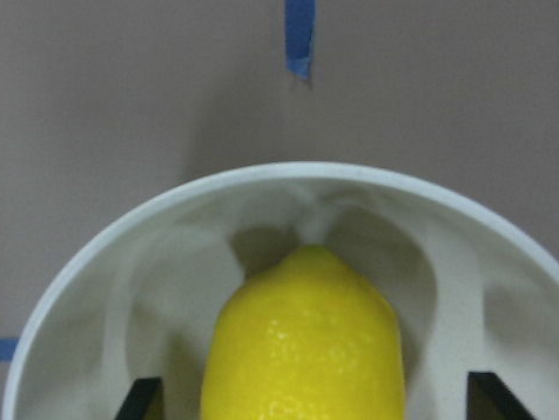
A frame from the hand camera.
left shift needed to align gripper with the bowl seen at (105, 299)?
yes
